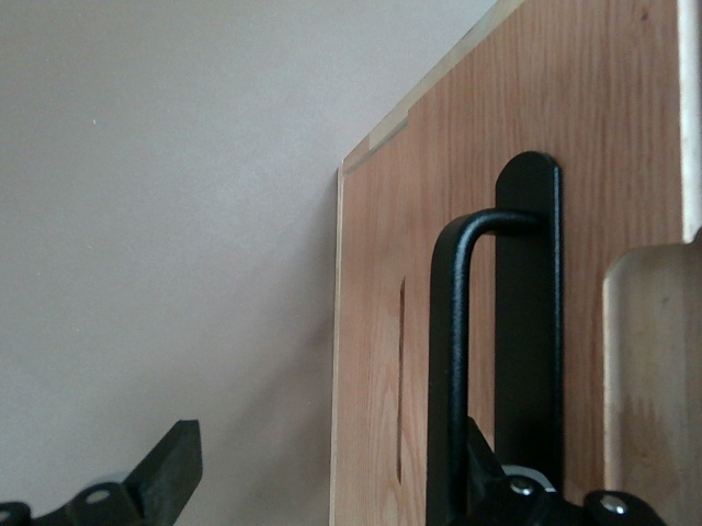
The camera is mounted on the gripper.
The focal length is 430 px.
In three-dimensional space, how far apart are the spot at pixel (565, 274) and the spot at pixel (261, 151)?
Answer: 29 cm.
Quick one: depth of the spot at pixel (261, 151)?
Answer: 37 cm.
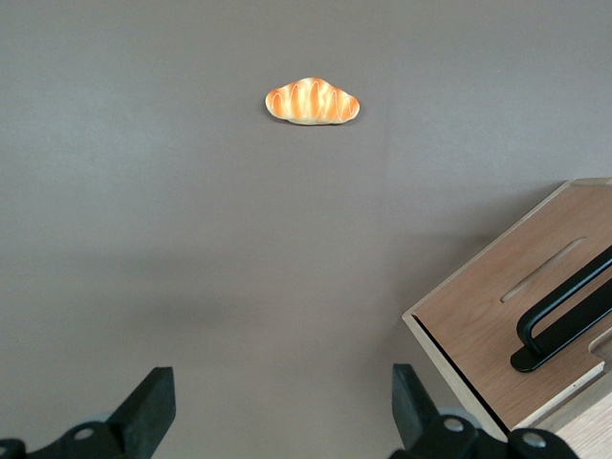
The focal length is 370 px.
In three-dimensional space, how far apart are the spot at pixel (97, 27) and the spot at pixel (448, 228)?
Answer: 60 cm.
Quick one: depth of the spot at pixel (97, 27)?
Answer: 54 cm.
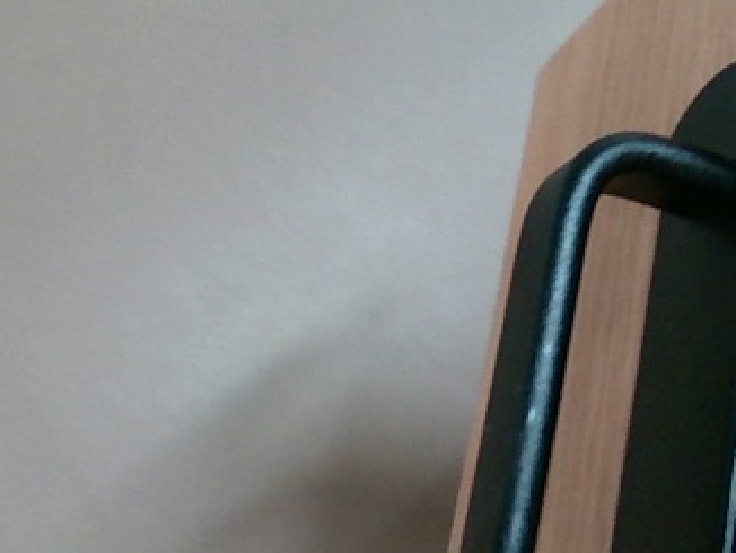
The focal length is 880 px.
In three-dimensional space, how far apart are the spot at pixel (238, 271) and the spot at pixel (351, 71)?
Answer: 12 cm.
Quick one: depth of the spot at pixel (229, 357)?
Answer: 39 cm.
